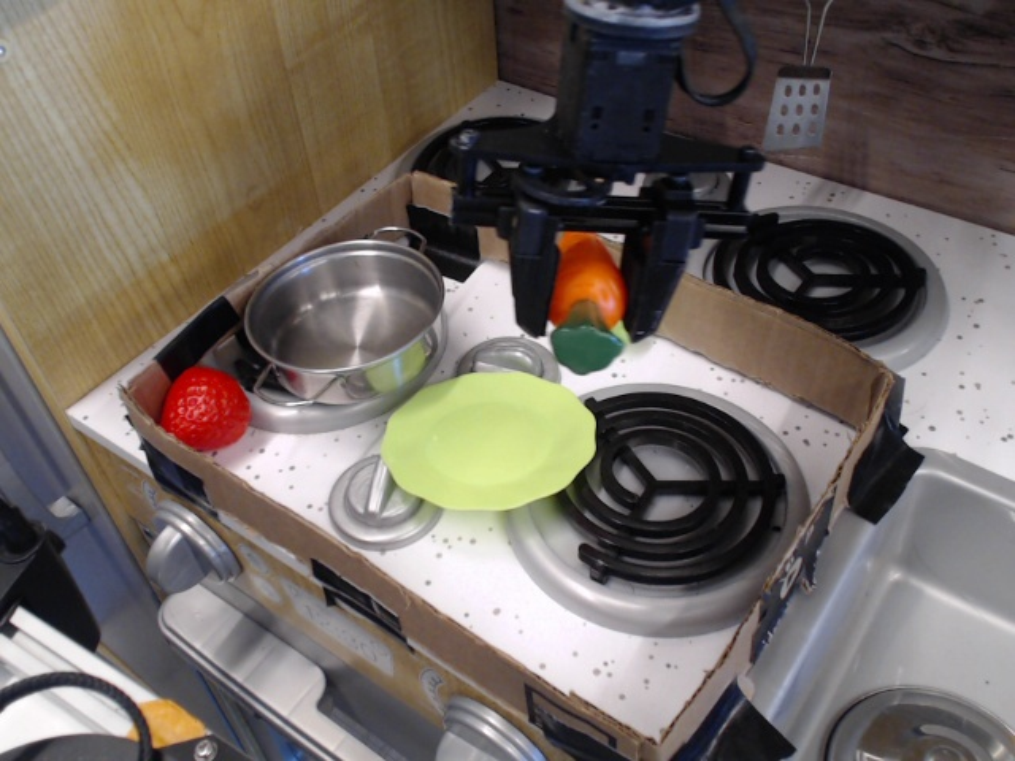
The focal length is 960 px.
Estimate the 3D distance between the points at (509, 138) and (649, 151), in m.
0.045
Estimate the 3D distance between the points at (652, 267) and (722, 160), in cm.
4.1
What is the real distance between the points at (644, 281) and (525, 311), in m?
0.042
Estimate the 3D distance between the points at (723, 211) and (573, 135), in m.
0.061
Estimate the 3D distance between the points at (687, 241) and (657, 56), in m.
0.062
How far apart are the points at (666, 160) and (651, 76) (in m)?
0.029
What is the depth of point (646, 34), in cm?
27.4
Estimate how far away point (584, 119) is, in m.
0.296
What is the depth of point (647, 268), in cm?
32.5
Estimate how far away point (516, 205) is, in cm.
30.8
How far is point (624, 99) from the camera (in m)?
0.293
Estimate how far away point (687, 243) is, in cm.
31.9
